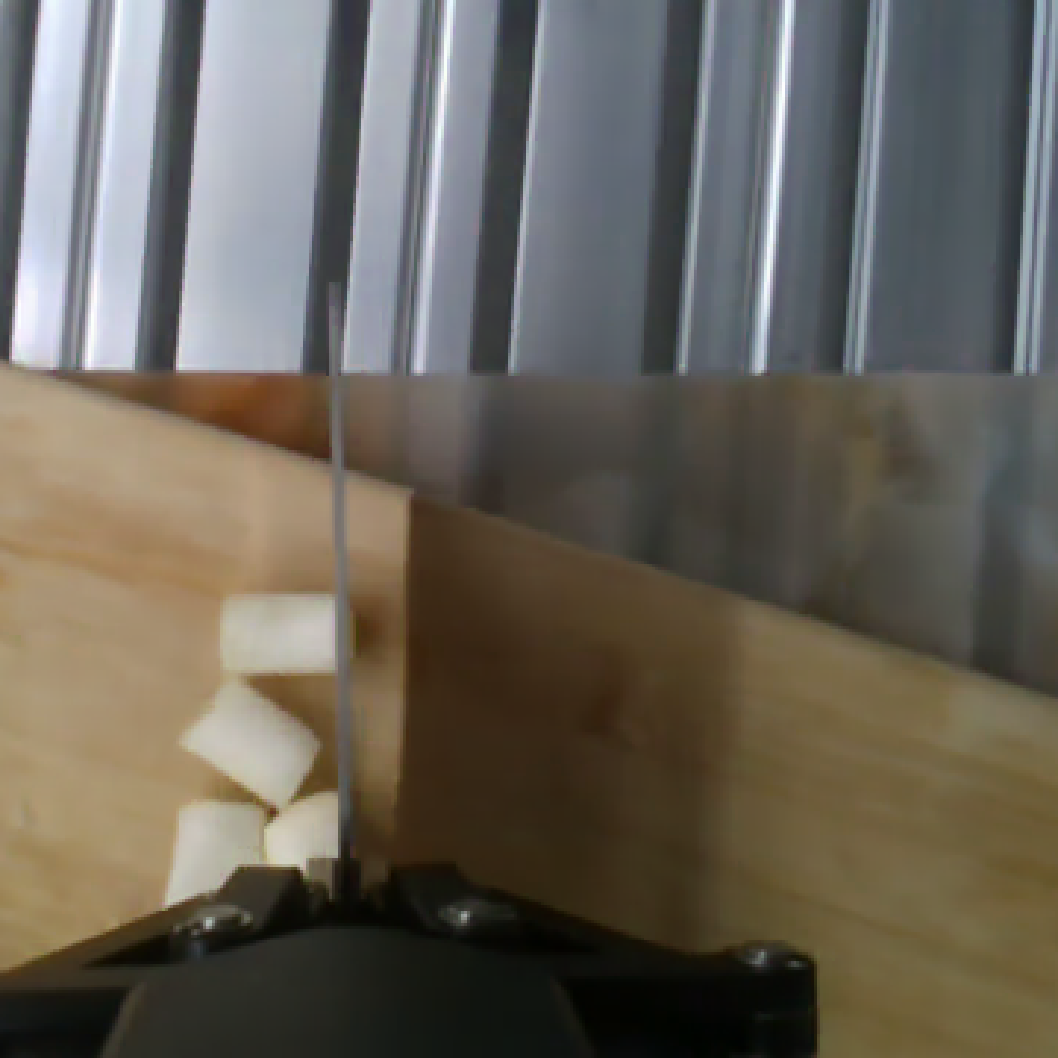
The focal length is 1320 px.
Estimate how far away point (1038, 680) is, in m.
0.30
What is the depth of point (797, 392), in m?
0.31
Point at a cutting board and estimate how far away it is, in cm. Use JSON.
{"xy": [800, 794], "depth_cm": 28.9}
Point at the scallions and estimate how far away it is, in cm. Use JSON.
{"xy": [260, 733], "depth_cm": 28.1}
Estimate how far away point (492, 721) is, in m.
0.29
